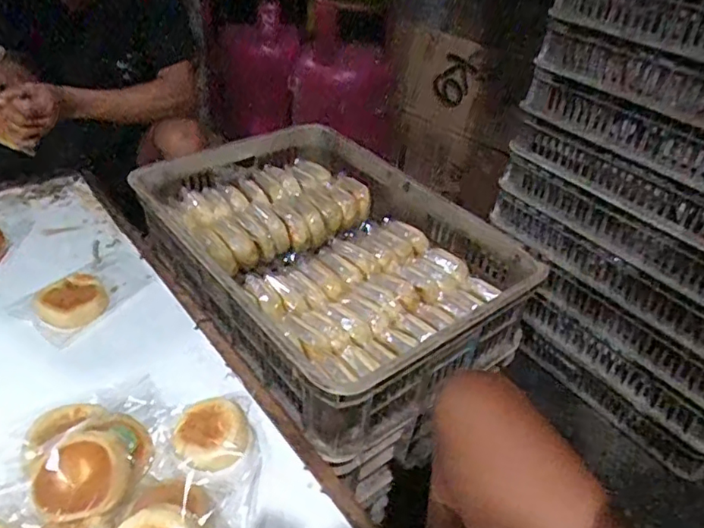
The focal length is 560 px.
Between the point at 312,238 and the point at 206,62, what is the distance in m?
0.48

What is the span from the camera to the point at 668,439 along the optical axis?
1.01m

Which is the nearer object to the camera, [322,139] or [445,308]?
[445,308]

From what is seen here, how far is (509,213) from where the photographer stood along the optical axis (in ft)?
3.69

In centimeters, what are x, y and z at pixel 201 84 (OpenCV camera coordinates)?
(-32.2, -38.4, 120.0)

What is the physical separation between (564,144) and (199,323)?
723 mm

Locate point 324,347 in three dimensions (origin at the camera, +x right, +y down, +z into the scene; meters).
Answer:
(-0.037, 0.112, 0.752)

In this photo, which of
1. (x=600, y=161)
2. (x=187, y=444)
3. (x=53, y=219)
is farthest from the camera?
(x=53, y=219)

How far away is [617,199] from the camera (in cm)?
94.1

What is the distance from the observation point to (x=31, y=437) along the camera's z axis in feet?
2.12

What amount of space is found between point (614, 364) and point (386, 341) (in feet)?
1.71

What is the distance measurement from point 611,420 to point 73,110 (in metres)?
1.27

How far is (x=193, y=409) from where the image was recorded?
27.93 inches

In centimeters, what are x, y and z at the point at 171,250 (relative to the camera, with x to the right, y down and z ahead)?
(-31.3, -2.3, 97.2)

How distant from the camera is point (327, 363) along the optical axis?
72.5 centimetres

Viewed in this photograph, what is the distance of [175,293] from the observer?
927 millimetres

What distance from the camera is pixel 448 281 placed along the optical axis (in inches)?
35.12

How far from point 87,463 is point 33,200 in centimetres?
77.5

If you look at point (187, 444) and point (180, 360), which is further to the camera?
point (180, 360)

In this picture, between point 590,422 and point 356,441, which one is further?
point 590,422

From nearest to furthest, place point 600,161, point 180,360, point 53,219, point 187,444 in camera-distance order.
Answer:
point 187,444, point 180,360, point 600,161, point 53,219

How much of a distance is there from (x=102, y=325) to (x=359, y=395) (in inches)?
17.43

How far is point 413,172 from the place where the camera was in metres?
1.77
